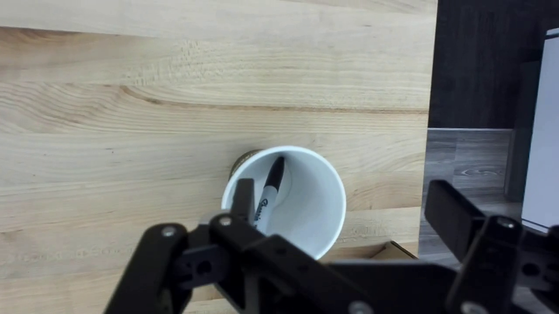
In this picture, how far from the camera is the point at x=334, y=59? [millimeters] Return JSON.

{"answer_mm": 322}

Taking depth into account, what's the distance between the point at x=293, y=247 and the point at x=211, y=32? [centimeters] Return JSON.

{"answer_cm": 25.3}

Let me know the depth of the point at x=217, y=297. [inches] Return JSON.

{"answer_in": 12.8}

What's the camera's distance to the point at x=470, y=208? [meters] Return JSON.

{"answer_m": 0.127}

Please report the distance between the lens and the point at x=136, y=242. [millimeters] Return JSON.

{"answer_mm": 300}

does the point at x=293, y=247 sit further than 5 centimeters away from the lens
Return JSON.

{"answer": true}

